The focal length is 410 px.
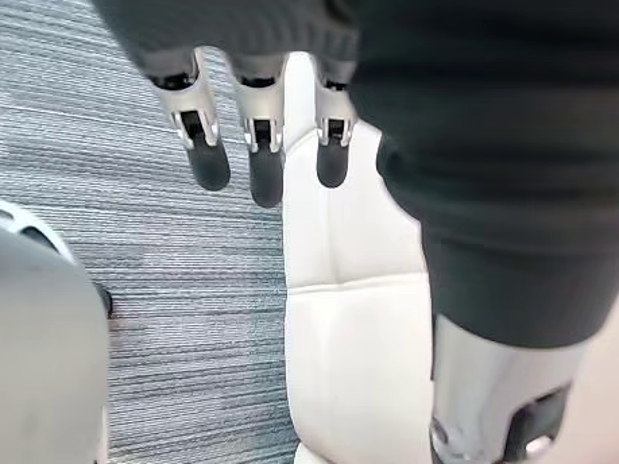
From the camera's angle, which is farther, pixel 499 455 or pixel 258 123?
pixel 258 123

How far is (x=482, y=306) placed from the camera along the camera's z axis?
0.064m

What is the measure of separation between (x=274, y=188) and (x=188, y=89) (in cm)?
6.1

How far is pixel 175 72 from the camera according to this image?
0.109 metres

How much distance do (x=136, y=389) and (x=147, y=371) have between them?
0.026 meters

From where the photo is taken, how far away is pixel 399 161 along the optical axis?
0.212 feet

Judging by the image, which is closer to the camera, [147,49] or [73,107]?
[147,49]

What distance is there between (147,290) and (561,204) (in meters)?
0.585

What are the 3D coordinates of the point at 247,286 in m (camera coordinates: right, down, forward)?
(-0.096, 0.085, 0.630)

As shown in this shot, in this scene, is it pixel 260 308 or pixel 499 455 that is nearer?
pixel 499 455

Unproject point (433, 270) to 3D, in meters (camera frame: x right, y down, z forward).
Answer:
(0.022, 0.007, 0.070)

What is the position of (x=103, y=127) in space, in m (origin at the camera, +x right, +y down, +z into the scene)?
(-0.280, -0.139, 0.586)

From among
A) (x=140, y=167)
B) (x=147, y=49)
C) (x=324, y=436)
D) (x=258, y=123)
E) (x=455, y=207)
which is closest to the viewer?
(x=455, y=207)

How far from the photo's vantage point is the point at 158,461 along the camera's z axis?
532mm

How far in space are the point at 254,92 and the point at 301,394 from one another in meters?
0.460

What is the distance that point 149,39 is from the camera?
79 millimetres

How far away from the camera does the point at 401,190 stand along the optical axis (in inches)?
2.59

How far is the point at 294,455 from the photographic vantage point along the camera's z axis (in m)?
0.607

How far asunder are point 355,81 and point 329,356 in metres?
0.436

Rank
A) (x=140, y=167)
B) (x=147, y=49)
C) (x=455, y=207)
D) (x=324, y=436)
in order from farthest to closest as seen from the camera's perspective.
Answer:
(x=140, y=167) > (x=324, y=436) > (x=147, y=49) > (x=455, y=207)

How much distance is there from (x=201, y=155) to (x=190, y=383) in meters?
0.498

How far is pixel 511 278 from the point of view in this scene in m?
0.060

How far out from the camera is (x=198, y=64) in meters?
0.114
